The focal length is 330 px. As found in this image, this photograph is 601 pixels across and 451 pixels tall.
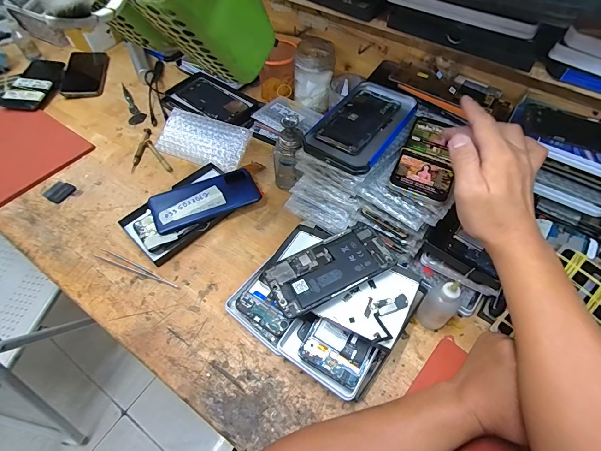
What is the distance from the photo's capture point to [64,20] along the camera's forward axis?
15.4 centimetres

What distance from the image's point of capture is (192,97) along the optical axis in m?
0.667

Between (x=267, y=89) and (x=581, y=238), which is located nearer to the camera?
(x=581, y=238)

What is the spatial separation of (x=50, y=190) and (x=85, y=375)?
70.9 centimetres

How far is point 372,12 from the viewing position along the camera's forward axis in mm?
467

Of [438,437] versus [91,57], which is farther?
[91,57]

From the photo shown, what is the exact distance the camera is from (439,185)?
15.46 inches

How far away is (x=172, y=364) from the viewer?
38.9cm

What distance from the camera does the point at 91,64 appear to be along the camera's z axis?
75.8cm

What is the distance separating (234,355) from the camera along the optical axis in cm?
39.9

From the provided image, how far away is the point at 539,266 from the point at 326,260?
8.60 inches

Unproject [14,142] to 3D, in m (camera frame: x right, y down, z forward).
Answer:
(-0.577, -0.168, 0.658)

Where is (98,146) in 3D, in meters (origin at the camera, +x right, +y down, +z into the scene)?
(-0.373, -0.145, 0.602)

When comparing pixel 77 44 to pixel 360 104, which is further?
pixel 77 44

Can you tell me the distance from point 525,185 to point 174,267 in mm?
434

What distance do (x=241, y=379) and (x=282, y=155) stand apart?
0.316 metres

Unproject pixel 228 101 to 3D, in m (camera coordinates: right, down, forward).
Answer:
(-0.144, -0.246, 0.650)

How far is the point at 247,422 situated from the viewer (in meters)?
0.358

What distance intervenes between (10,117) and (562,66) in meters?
0.923

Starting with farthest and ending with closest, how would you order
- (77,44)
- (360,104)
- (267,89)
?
(77,44) > (267,89) > (360,104)

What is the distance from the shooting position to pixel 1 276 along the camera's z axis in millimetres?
737

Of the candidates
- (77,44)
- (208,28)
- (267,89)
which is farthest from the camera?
(77,44)

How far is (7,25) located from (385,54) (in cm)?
81.4
